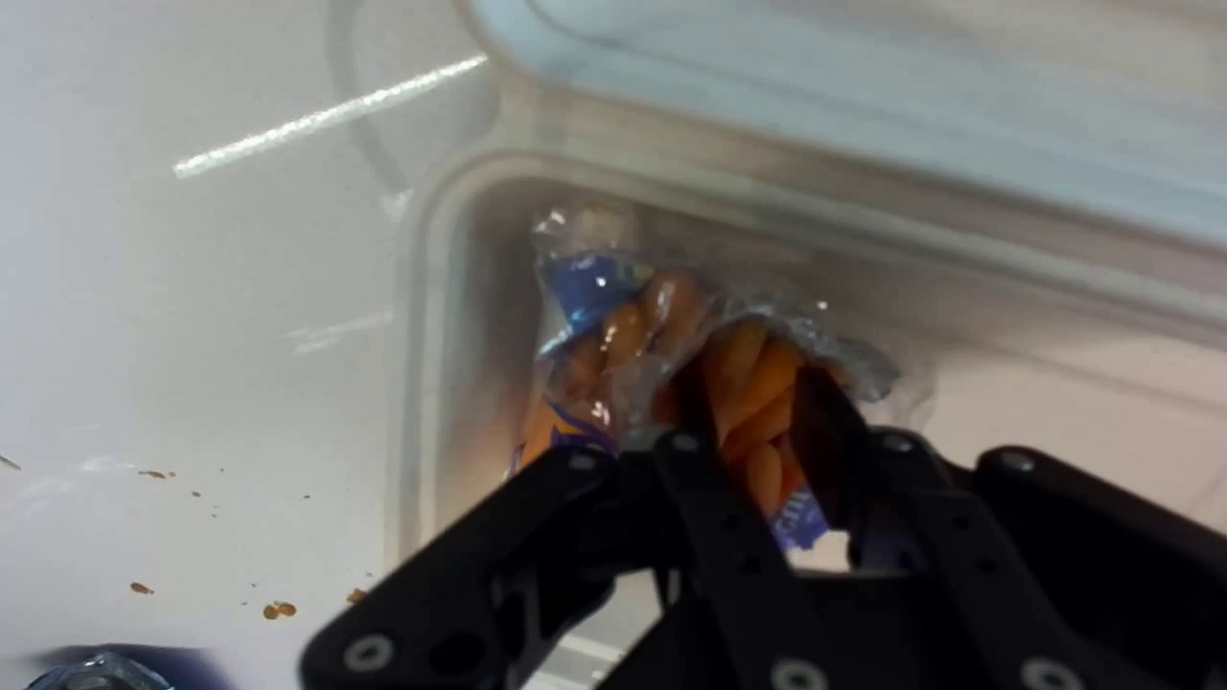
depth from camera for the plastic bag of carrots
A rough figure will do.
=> 16 cm
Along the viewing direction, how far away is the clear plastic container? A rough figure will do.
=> 17 cm
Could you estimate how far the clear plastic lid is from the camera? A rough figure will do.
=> 15 cm
